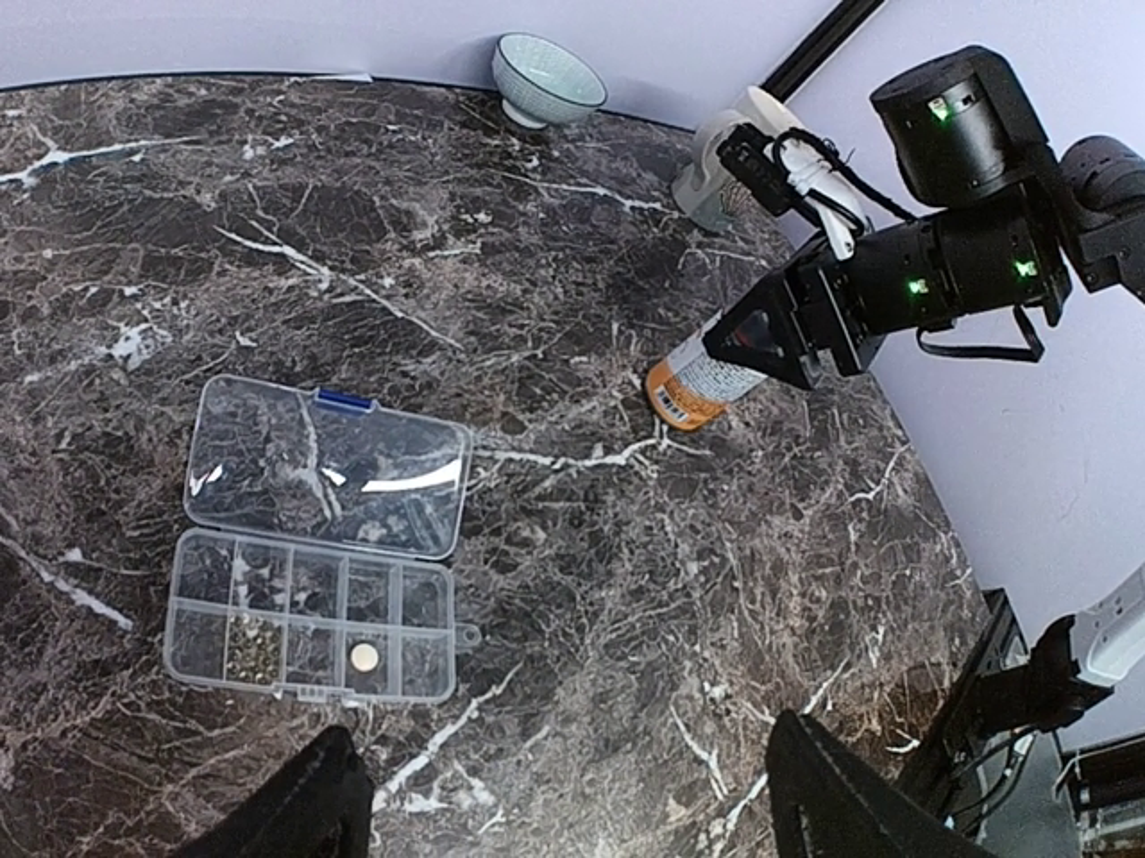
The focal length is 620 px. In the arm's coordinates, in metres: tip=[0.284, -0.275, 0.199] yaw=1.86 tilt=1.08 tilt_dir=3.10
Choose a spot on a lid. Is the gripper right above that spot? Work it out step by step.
Lid: at (315, 465)
Where the gripper would land: (345, 759)
Offset right in the image ≈ -0.032 m
Offset up in the image ≈ 0.137 m
Image right, in the arm's axes = (cos(yaw), sin(yaw)) = (cos(1.86), sin(1.86)) = (-0.285, 0.958)
Image up, in the arm's axes = (-sin(yaw), cos(yaw)) = (-0.958, -0.285)
Move = offset right · image right + offset up · image up = -0.032 · (-0.285, 0.958) + 0.137 · (-0.958, -0.285) = (-0.122, -0.070) m
Target = tip + move = (0.284, -0.275) + (-0.122, -0.070) = (0.162, -0.345) m
Length of the move = √((-0.122)² + (-0.070)²) = 0.141 m
Lined up (within 0.02 m)? 0.141 ≥ 0.02, so no
